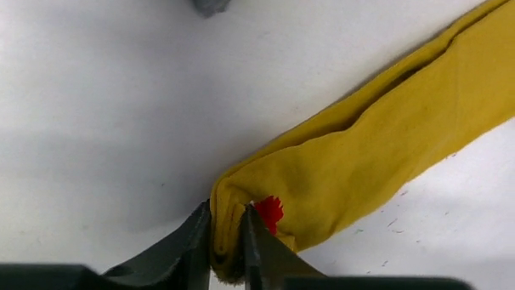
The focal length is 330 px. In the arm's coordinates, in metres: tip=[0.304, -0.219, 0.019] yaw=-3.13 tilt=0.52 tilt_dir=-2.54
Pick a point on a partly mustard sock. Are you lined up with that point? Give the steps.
Partly mustard sock: at (338, 165)
Spot straight below the gripper: (228, 210)
Error right in the image ≈ 0.058 m
Error up in the image ≈ 0.009 m
Image right, in the arm's axes = (cos(yaw), sin(yaw)) = (cos(-3.13), sin(-3.13)) = (-1.000, -0.012)
Image up, in the arm's axes = (-sin(yaw), cos(yaw)) = (0.012, -1.000)
Move = error right × image right + error up × image up = 0.058 × (-1.000, -0.012) + 0.009 × (0.012, -1.000) = (-0.058, -0.010) m
New position = tip + move = (0.304, -0.219) + (-0.058, -0.010) = (0.246, -0.229) m
Length of the move = √((-0.058)² + (-0.010)²) = 0.059 m
Lined up (within 0.02 m)? 0.059 ≥ 0.02, so no
